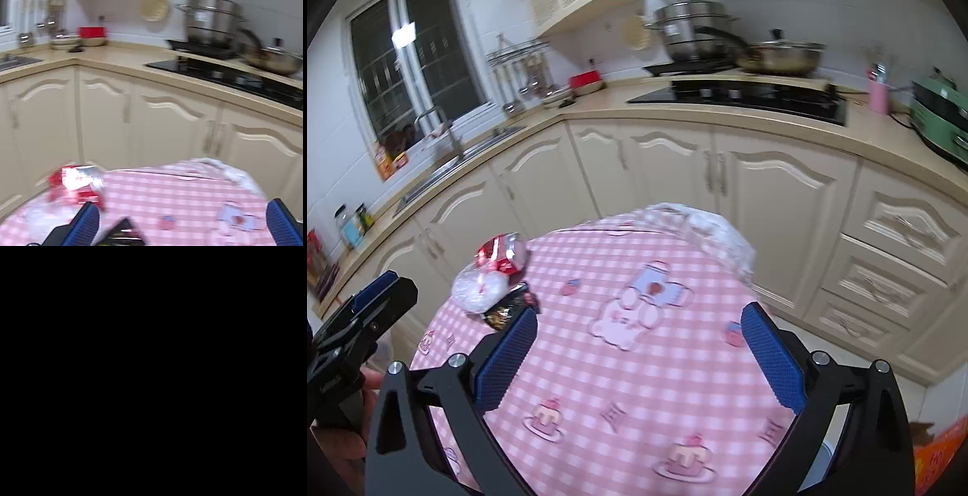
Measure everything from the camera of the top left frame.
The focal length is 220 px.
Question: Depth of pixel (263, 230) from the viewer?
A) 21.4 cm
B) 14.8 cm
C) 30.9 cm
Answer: C)

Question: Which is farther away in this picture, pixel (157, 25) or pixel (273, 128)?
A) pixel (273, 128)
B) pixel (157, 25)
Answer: B)

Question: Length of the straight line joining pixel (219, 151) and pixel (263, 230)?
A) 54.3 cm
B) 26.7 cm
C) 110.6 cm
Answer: A)

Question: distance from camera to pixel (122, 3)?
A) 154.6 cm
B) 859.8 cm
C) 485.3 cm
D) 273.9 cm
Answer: A)

